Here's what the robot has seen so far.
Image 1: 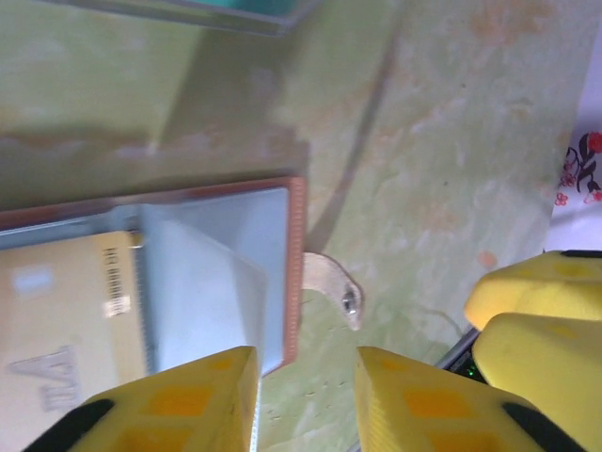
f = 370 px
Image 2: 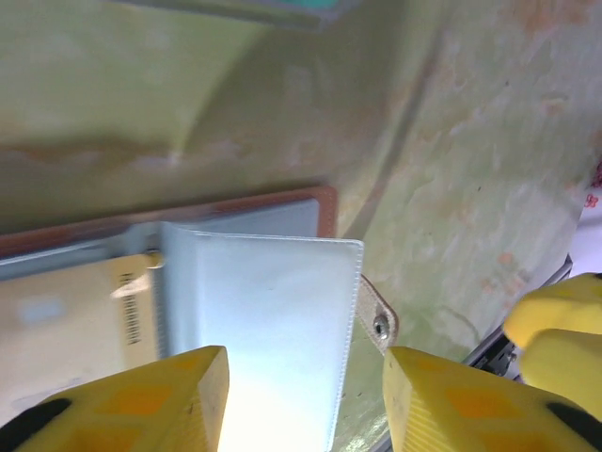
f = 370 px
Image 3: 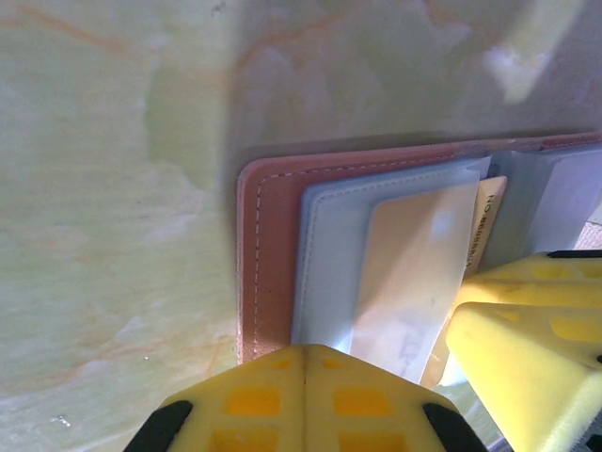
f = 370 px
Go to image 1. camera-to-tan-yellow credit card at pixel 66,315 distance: 113 mm.
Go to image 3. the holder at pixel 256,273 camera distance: 78 mm.
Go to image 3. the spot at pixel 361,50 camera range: 73 mm.
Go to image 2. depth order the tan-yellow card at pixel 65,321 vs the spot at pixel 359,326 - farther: The spot at pixel 359,326.
